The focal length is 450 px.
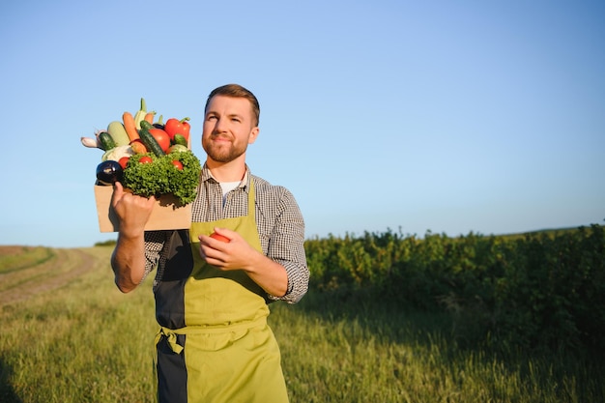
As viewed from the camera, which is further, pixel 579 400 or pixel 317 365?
pixel 317 365

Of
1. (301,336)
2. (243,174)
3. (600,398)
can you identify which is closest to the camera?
(243,174)

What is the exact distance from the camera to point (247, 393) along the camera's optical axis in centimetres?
230

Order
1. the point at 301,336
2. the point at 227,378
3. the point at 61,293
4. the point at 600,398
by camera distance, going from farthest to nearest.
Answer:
1. the point at 61,293
2. the point at 301,336
3. the point at 600,398
4. the point at 227,378

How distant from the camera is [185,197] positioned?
233 cm

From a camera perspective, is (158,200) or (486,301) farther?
(486,301)

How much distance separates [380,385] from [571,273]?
273 centimetres

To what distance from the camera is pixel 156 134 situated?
2.49 metres

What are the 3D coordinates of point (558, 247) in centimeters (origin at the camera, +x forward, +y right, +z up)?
(568, 319, -58)

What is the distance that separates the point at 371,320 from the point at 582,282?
3.56m

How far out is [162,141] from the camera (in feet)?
8.19

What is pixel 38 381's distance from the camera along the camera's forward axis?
208 inches

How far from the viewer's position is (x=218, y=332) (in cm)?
236

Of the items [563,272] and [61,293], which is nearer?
[563,272]

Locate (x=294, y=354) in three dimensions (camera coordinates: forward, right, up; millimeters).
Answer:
(6301, -114, -2115)

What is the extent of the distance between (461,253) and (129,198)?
9.25 meters

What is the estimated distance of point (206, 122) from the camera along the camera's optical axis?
2582 mm

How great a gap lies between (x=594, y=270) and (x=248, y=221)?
4.71 meters

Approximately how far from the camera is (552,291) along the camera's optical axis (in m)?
5.63

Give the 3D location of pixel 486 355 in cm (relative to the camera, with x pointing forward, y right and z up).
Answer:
(590, 239, -199)

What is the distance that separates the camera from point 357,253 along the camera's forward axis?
37.8 feet

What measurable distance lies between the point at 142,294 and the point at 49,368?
8820 millimetres

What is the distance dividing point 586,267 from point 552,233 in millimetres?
1633
